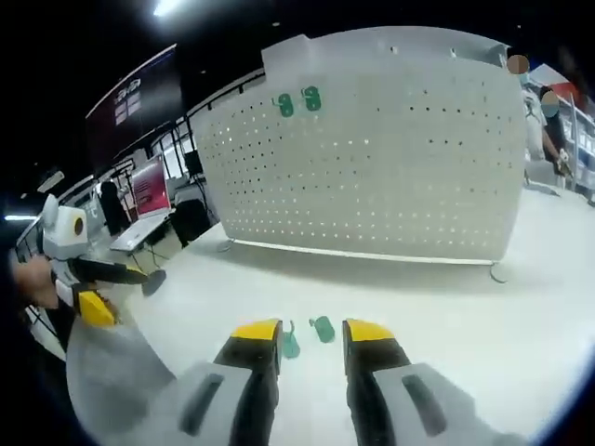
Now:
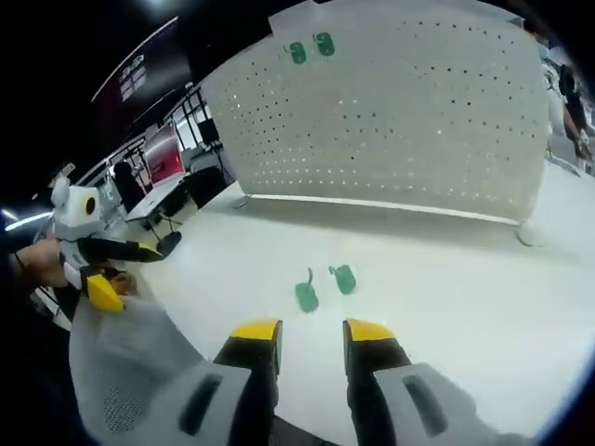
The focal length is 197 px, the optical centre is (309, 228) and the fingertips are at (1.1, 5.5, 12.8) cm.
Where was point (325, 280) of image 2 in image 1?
[306, 331]
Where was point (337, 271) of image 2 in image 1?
[316, 323]
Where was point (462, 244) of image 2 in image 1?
[438, 289]
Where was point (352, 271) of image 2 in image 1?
[331, 322]
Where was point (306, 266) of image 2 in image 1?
[288, 317]
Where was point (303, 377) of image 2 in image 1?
[288, 412]
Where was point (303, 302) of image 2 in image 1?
[285, 350]
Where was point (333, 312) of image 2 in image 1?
[314, 358]
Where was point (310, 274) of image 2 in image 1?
[292, 325]
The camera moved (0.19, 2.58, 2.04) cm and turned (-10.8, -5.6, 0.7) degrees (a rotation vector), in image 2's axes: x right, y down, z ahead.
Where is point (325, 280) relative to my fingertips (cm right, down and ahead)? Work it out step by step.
In image 1: (306, 331)
Lens distortion: small
With the camera's turn undone = (306, 331) rotated by (10.8, 5.6, -0.7) degrees = (326, 288)
Shift in y = 288 - 280 = 8 px, too small to triangulate
Estimated depth ≈ 26.8 cm
Right of the camera ≈ 2.2 cm
Down from the camera ≈ 7.3 cm
From the fingertips = (right, down, depth) - fingertips = (2.2, 7.3, 26.8) - (1.1, 5.5, 12.8) = (1.1, 1.8, 14.0) cm
Between the fingers? no
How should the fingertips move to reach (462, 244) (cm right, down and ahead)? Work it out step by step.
In image 1: (438, 289)
Lens distortion: too large to triangulate
Estimated depth ≈ 24.1 cm
Right of the camera ≈ 24.1 cm
Down from the camera ≈ 2.6 cm
From the fingertips = (right, down, depth) - fingertips = (24.1, 2.6, 24.1) - (1.1, 5.5, 12.8) = (23.0, -2.9, 11.3) cm
Between the fingers? no
